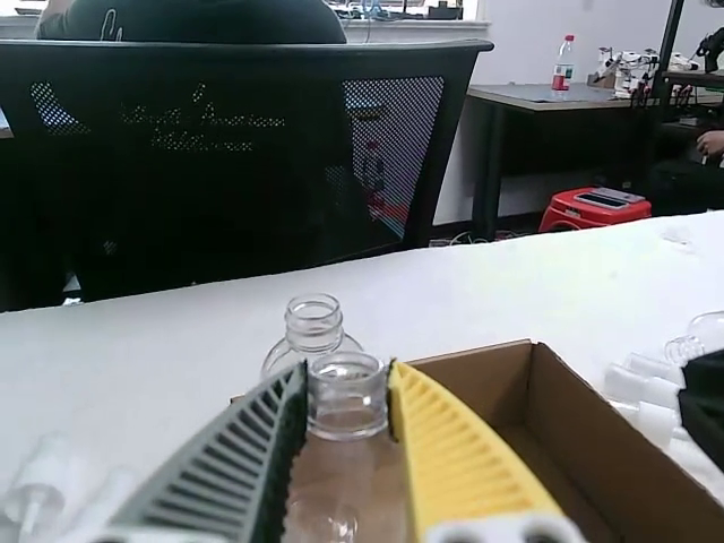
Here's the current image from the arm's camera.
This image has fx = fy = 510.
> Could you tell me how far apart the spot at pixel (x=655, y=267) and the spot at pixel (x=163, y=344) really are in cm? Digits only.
37.6
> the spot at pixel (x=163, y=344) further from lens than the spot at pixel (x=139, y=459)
yes
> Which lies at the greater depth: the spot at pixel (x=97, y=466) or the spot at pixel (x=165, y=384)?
spot at pixel (x=165, y=384)
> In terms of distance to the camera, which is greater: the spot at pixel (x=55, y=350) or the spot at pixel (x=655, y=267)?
spot at pixel (x=655, y=267)
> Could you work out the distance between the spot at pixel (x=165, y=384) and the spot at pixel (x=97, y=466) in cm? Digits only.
5.8
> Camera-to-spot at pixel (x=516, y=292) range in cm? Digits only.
37.7
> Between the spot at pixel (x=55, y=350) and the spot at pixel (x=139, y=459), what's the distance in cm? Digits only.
11.2
